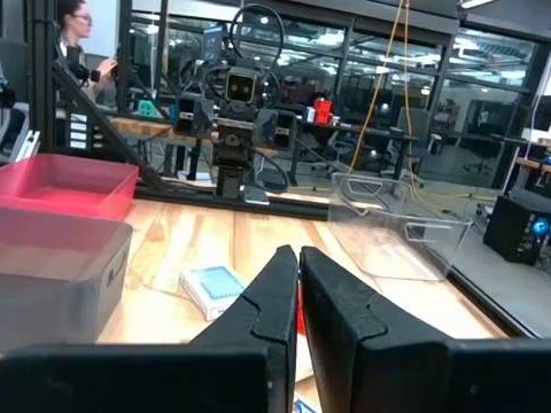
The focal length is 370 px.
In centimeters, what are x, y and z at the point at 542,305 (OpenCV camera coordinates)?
(172.7, 64.3, 243.9)

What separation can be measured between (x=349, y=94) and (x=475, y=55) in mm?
1569

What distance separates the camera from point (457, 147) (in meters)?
4.715

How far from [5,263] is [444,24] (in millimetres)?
4878

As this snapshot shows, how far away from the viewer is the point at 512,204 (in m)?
3.131

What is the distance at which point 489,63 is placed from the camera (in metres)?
4.453

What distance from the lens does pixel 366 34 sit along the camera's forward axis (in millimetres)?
4221

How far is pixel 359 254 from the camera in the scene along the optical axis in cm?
60.8

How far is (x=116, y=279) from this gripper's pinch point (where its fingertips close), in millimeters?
333

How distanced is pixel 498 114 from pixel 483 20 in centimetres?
111.1

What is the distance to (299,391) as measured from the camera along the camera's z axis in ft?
1.088

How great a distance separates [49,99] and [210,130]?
315 millimetres

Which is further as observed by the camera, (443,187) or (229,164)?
(443,187)

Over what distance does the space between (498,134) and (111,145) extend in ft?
16.734

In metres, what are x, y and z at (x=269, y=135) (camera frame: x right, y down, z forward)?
(-0.010, -0.111, 0.593)

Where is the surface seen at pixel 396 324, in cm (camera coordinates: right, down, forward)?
(2.0, 2.0, 6.4)

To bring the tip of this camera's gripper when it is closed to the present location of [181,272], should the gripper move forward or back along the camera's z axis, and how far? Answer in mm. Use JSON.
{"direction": "forward", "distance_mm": 364}

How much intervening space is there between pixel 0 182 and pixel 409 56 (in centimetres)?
458.4

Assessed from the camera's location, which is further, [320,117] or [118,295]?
[320,117]

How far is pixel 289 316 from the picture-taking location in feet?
0.220

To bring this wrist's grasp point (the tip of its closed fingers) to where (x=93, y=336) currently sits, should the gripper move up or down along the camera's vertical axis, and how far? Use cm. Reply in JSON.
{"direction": "down", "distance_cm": 10.3}

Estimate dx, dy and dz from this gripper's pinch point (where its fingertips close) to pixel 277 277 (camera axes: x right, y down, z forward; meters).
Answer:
(-0.009, -0.002, -0.025)

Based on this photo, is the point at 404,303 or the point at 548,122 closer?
the point at 404,303

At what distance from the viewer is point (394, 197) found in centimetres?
80.3

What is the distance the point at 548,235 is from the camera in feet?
10.015

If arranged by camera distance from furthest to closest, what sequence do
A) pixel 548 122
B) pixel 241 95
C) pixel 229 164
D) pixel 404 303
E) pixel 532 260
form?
pixel 548 122 > pixel 532 260 > pixel 229 164 > pixel 241 95 > pixel 404 303

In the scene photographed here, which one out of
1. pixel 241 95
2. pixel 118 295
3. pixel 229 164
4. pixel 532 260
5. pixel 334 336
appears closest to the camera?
pixel 334 336
